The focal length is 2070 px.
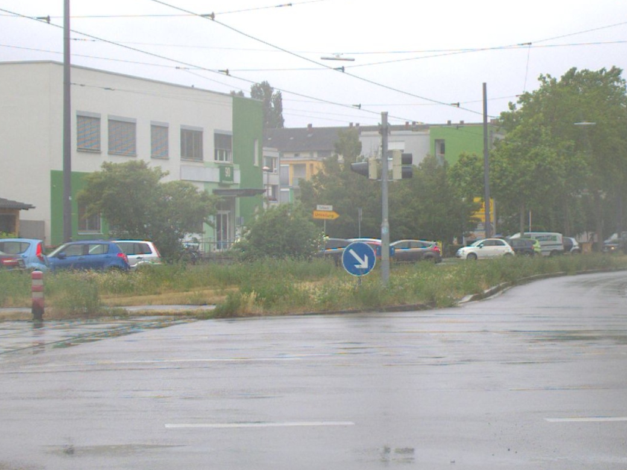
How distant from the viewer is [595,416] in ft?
52.6

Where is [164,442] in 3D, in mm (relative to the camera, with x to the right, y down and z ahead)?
(-1039, 1439, 14424)

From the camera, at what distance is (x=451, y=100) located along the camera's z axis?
35952 millimetres

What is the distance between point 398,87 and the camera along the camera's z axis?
3602 centimetres

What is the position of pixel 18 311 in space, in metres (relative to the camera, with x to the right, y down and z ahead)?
(-5.09, 1.32, 35.75)

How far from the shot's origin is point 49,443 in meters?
14.5

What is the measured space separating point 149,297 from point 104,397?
24.7 metres

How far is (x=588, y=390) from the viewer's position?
1854 centimetres

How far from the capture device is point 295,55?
3576 cm

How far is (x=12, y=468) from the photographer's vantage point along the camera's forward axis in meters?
11.6

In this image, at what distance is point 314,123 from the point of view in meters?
36.0

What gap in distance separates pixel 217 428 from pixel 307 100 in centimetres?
2111

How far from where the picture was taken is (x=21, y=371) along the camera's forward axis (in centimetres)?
2102

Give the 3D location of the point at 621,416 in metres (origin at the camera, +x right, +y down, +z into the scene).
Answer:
(2.44, 1.43, 16.29)
